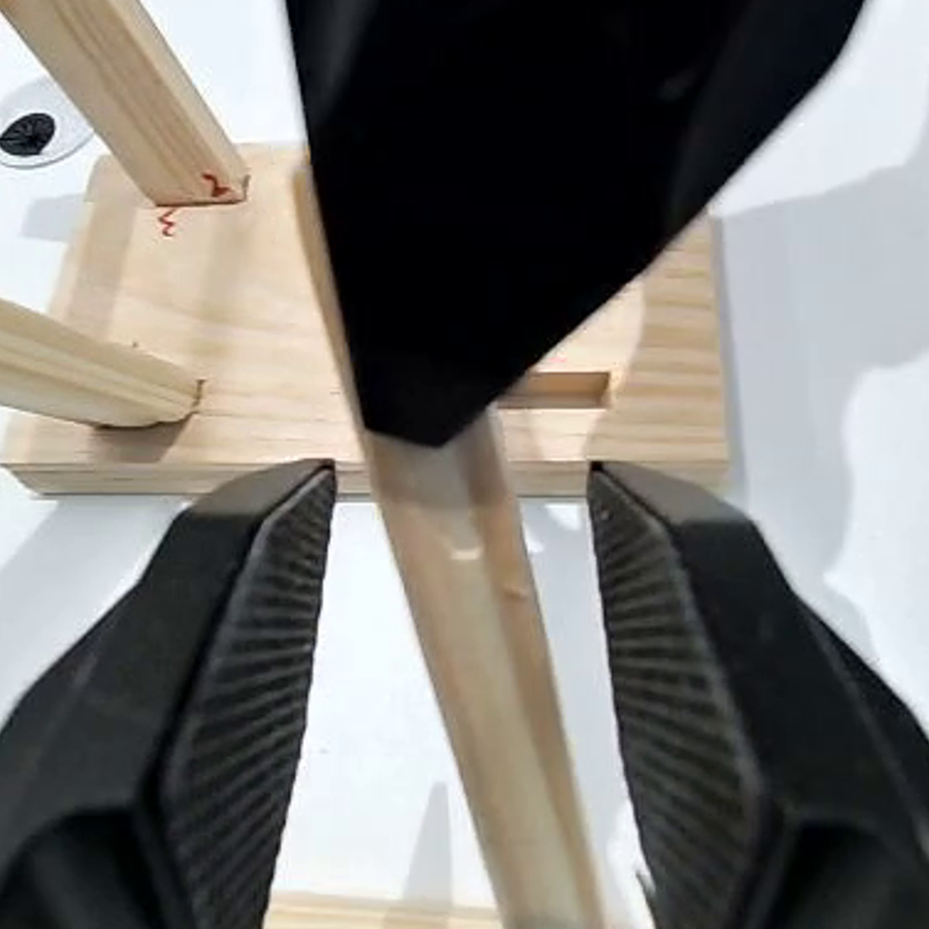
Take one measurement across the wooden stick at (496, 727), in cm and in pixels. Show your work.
Actual size ≈ 1.6 cm
Edge pixels: (451, 739), (559, 711)
Apparent size = √((559 - 451)² + (739 - 711)²) = 112 px
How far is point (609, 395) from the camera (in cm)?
24.6
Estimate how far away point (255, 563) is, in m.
0.070
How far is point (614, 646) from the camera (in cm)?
9.8
